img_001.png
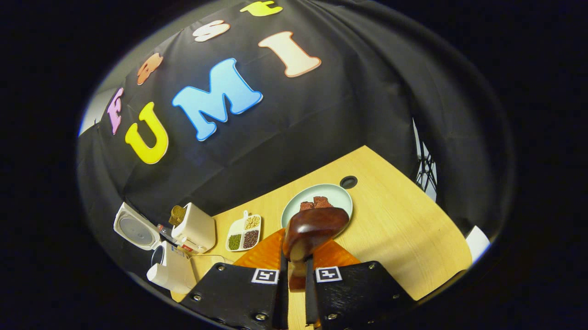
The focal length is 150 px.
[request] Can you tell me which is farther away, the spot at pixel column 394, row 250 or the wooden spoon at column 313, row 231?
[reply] It's the spot at pixel column 394, row 250.
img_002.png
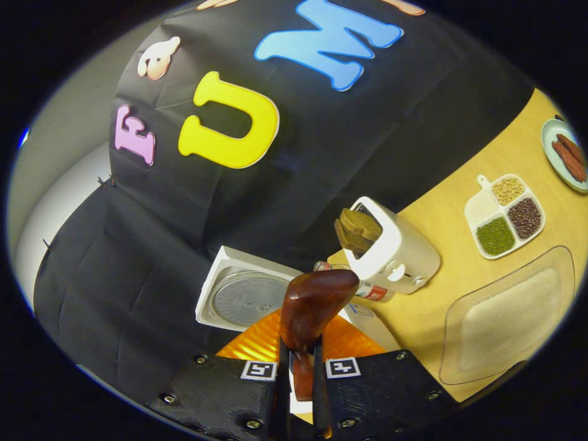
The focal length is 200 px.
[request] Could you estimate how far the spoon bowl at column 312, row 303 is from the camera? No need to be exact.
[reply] The depth is 7 centimetres.
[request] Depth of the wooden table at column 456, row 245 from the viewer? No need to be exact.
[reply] 30 centimetres from the camera.
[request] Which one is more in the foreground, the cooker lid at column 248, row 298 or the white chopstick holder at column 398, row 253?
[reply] The white chopstick holder, it seems.
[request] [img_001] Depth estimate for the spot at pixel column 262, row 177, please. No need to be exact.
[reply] 66 centimetres from the camera.
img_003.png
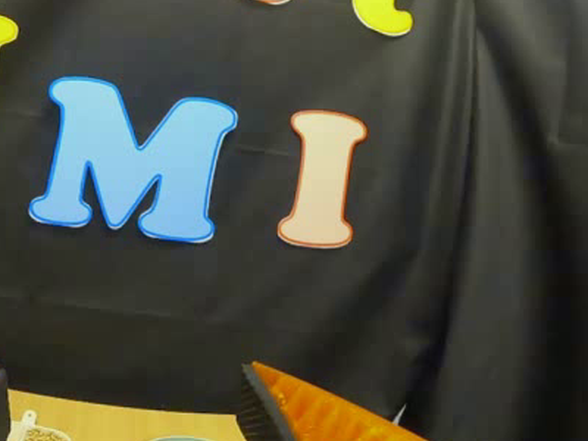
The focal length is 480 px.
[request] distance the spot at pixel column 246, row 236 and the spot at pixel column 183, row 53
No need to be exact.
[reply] About 41 centimetres.
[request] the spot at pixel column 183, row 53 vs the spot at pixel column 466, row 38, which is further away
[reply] The spot at pixel column 466, row 38 is farther.
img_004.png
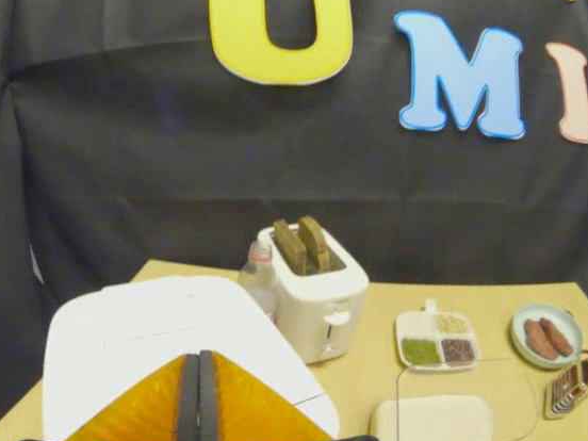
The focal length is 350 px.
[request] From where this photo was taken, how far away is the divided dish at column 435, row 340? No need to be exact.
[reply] Roughly 59 centimetres.
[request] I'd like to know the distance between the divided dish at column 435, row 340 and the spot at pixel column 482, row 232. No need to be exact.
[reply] Approximately 38 centimetres.
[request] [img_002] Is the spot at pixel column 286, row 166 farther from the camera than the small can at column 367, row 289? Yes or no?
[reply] Yes.
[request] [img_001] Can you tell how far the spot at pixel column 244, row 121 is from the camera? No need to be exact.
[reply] The spot at pixel column 244, row 121 sits about 54 centimetres away.
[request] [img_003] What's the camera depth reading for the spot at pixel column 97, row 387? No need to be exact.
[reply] 85 centimetres from the camera.
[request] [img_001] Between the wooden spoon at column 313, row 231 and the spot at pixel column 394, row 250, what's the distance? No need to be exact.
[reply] 26 centimetres
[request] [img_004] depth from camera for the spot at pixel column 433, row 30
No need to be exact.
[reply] I'd estimate 61 centimetres.
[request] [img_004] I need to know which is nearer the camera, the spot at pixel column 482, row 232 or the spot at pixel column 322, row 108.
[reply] Should be the spot at pixel column 322, row 108.
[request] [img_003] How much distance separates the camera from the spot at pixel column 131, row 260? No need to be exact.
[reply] Its depth is about 83 centimetres.
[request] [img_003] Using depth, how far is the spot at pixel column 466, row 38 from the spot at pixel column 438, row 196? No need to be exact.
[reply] Just about 45 centimetres.
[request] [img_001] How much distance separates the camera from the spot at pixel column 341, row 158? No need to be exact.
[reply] The depth is 56 centimetres.
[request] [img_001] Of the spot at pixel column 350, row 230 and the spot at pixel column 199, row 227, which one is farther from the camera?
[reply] The spot at pixel column 199, row 227, by depth.
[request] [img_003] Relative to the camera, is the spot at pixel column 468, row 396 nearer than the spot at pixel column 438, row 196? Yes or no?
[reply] Yes.
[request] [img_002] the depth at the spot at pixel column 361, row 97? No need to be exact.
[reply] About 37 centimetres from the camera.
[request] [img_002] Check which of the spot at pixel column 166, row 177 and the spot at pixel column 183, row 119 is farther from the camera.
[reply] The spot at pixel column 166, row 177.
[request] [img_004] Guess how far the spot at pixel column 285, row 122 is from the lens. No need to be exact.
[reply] I'd estimate 71 centimetres.
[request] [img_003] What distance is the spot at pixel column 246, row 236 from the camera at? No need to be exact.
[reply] 91 centimetres, roughly.
